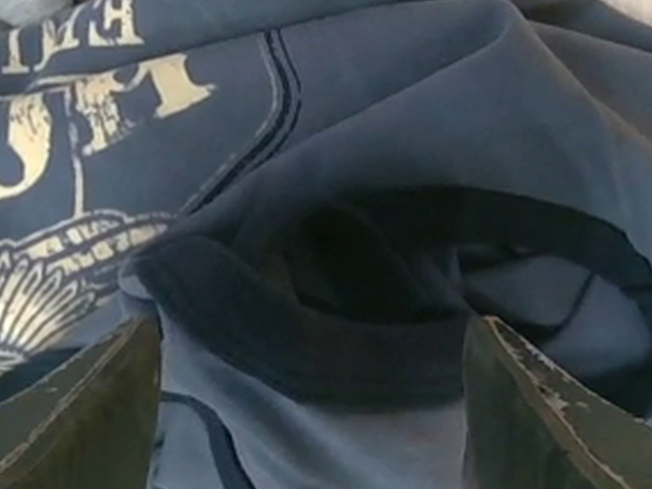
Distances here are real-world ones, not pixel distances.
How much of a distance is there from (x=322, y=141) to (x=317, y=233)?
0.072 ft

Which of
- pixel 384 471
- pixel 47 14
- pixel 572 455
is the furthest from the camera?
pixel 47 14

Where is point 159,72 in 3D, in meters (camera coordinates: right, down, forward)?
(-0.041, -0.042, 0.219)

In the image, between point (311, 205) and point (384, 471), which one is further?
point (311, 205)

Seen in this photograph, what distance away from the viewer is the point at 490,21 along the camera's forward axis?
0.196 metres

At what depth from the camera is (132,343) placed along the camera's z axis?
0.129 metres

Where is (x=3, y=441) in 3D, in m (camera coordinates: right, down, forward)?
(-0.033, 0.020, 0.092)

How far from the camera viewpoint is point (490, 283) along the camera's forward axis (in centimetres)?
22.6

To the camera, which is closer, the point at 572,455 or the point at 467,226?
the point at 572,455

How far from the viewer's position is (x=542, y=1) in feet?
0.683

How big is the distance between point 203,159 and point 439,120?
0.061m

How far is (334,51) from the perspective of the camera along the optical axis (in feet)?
0.687

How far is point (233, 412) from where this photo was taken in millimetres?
169

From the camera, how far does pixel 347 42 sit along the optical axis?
0.683 feet

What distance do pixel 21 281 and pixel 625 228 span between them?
5.92 inches

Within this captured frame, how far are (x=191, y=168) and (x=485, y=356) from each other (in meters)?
0.113

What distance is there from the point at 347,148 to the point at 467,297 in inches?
1.95

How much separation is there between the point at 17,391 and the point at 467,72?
0.147 metres

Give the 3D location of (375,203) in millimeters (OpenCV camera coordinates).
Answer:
(12, -10, 214)

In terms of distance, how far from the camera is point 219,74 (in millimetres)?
216

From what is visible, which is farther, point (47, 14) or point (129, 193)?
point (47, 14)

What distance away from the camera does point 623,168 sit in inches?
7.59

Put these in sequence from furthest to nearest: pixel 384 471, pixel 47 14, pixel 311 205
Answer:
pixel 47 14
pixel 311 205
pixel 384 471
